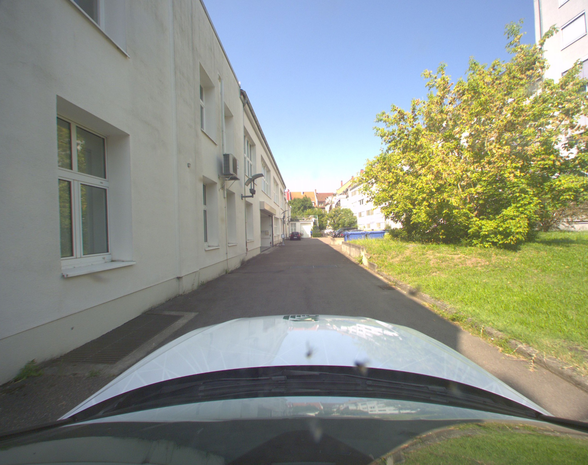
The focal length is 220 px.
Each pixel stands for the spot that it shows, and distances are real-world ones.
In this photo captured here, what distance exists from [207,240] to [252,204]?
252 inches

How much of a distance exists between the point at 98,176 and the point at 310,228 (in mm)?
48584

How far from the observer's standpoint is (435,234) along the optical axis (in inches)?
403

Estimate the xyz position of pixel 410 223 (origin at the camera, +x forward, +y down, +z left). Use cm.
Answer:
(1098, -36, -559)

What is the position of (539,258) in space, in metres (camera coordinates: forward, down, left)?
(6.22, 0.77, -6.83)

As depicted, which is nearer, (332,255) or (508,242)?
(508,242)

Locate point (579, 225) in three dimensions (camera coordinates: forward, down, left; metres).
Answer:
(14.90, -0.39, -19.04)

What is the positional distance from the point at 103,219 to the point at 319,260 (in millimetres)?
9200

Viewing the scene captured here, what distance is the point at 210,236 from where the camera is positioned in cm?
797

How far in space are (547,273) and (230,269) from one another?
9635mm

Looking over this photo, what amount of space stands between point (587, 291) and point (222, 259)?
9162 millimetres

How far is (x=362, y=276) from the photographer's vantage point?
7.55m

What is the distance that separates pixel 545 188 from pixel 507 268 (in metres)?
3.65

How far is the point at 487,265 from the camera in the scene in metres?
6.38

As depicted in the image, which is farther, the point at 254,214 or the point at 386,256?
the point at 254,214

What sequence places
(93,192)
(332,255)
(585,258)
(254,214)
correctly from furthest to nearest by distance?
(254,214), (332,255), (585,258), (93,192)

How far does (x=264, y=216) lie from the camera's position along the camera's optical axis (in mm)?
22126

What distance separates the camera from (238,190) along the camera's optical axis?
10532mm

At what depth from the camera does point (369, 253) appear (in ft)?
31.1

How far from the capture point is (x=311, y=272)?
8541mm

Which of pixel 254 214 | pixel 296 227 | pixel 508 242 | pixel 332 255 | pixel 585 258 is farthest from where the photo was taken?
pixel 296 227

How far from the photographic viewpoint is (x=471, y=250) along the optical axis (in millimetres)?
7920

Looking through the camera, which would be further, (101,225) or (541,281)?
(541,281)
